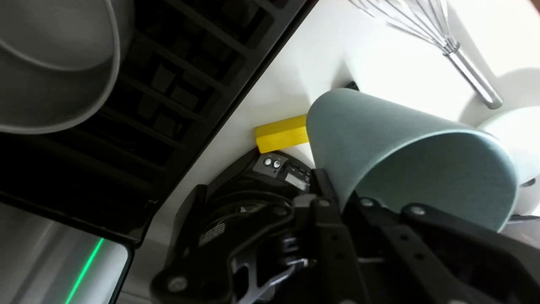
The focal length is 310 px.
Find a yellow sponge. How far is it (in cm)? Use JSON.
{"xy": [282, 134], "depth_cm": 39.9}
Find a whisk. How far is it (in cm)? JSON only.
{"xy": [417, 17], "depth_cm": 34.0}
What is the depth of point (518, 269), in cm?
9.2
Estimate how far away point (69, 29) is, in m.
0.297
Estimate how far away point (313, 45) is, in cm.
35.8
